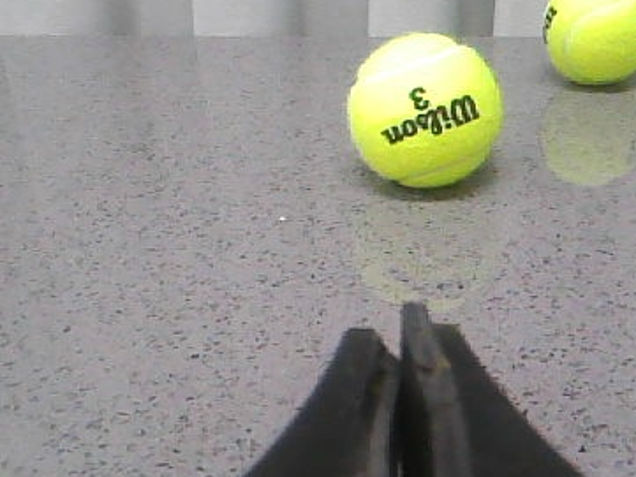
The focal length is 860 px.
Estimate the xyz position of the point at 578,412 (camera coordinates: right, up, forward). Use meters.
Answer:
(0.074, -0.050, 0.245)

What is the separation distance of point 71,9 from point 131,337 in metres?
0.476

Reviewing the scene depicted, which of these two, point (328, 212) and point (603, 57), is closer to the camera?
point (328, 212)

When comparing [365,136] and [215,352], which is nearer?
[215,352]

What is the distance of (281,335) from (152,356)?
0.042 meters

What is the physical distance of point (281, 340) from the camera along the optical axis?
0.959 feet

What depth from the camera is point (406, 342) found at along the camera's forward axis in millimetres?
119

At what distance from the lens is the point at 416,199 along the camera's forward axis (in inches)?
15.32

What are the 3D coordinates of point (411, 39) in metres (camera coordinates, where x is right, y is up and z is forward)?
(0.041, 0.089, 0.379)

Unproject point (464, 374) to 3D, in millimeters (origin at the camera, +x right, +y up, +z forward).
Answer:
(17, -16, 103)

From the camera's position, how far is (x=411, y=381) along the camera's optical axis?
0.362ft

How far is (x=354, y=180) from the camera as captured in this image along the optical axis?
41.3cm

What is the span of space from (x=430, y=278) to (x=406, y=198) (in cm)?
7.6

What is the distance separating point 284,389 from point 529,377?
0.075m

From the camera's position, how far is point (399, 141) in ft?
1.203

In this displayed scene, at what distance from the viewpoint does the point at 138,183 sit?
43.1cm

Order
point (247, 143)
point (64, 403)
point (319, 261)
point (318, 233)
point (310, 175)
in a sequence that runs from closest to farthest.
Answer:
point (64, 403) < point (319, 261) < point (318, 233) < point (310, 175) < point (247, 143)

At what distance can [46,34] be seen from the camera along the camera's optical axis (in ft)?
2.368

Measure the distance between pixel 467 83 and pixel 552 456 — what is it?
29.5 cm

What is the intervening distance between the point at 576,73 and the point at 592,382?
29.9 centimetres

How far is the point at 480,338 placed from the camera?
28.3cm

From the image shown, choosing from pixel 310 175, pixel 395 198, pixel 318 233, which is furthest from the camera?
pixel 310 175

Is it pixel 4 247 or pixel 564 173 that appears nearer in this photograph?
pixel 4 247
